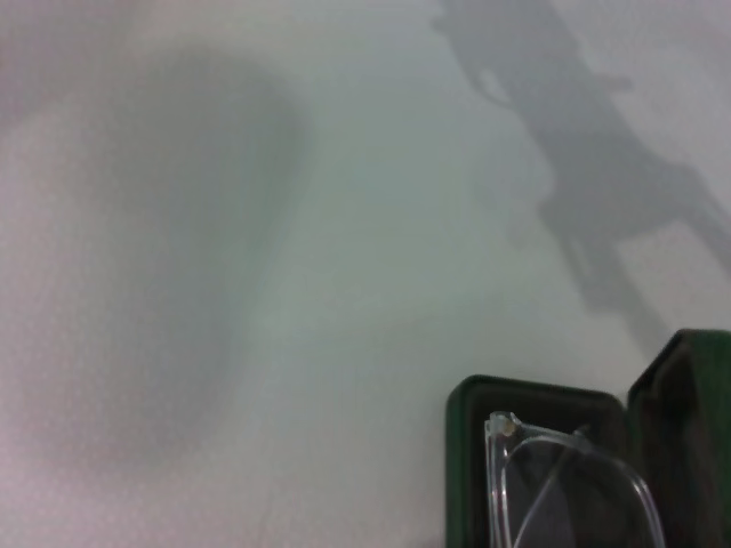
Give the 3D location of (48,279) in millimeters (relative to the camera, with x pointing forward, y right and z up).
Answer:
(241, -112, -1)

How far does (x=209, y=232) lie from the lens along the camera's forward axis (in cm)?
26.4

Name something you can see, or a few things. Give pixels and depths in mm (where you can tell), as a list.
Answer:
- lid [688,425]: 206 mm
- clear glasses [568,478]

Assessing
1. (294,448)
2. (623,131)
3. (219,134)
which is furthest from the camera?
(623,131)

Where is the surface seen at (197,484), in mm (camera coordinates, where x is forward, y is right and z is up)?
(225, -57, -67)

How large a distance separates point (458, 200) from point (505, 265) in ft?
0.12

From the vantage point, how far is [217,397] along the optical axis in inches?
9.39

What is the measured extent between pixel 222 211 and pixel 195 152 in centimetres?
2.9

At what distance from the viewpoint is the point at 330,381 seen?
252 millimetres

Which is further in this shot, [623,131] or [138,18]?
[623,131]

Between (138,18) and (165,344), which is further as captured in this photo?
(138,18)

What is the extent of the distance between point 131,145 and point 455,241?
136mm

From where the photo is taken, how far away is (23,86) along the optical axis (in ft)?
0.89

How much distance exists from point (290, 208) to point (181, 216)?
0.140 ft

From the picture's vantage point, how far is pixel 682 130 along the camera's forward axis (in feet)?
1.18

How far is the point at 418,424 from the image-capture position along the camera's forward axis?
254mm

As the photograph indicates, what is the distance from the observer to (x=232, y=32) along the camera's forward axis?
1.016 ft

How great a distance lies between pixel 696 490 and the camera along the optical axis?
0.655 ft
